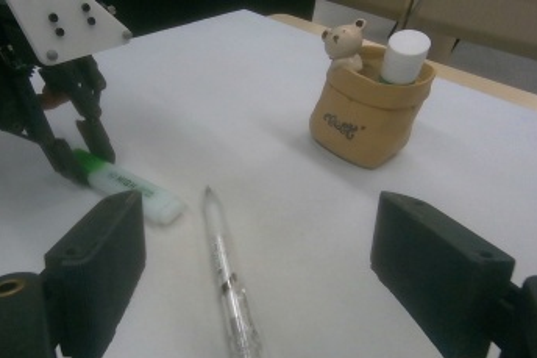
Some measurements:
Question: Is it the tan pouch or the white cylinder that's closer to the camera?
Answer: the white cylinder

Question: Determine the physical width of the white cylinder.
Answer: about 25 millimeters

Question: Work out how far the pen is from the camera's viewpoint.
Answer: about 203 millimeters

